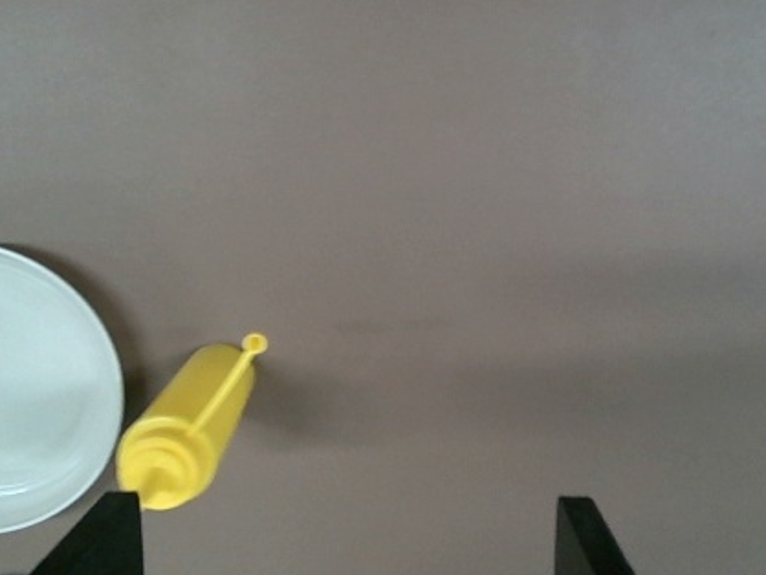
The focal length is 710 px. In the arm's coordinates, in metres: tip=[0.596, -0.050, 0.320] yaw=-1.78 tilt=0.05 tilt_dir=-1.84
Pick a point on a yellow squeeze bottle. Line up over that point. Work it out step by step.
Yellow squeeze bottle: pixel (171, 451)
Spot straight below the gripper: (356, 286)
Error right in the picture ≈ -0.090 m
Error up in the picture ≈ -0.054 m
Picture right, in the arm's axes = (cos(yaw), sin(yaw)) = (cos(-1.78), sin(-1.78)) = (-0.208, -0.978)
Picture up, in the arm's axes = (-sin(yaw), cos(yaw)) = (0.978, -0.208)
Move = error right × picture right + error up × picture up = -0.090 × (-0.208, -0.978) + (-0.054) × (0.978, -0.208) = (-0.034, 0.099) m
Target = tip + move = (0.596, -0.050) + (-0.034, 0.099) = (0.562, 0.049) m
Length of the move = √((-0.034)² + 0.099²) = 0.105 m
Lined up to begin with (within 0.02 m)? 0.105 ≥ 0.02, so no
